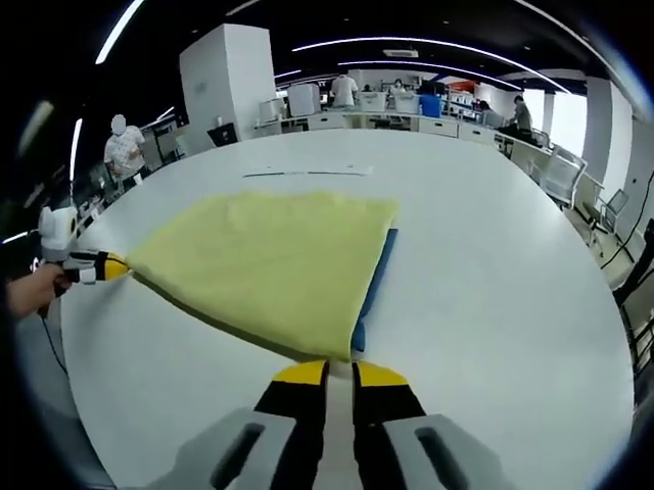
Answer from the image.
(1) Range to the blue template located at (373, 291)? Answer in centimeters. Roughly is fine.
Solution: 17 centimeters
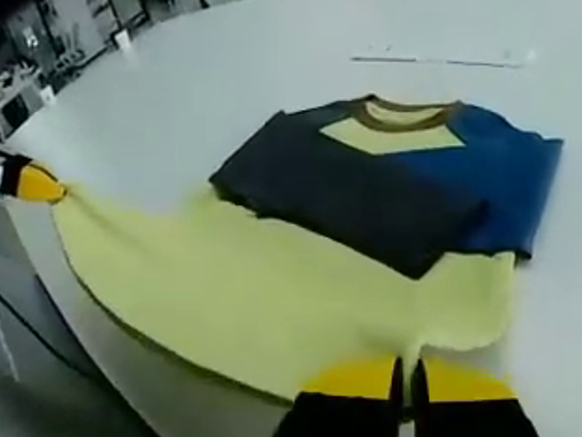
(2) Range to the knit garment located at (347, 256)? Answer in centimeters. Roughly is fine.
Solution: 32 centimeters
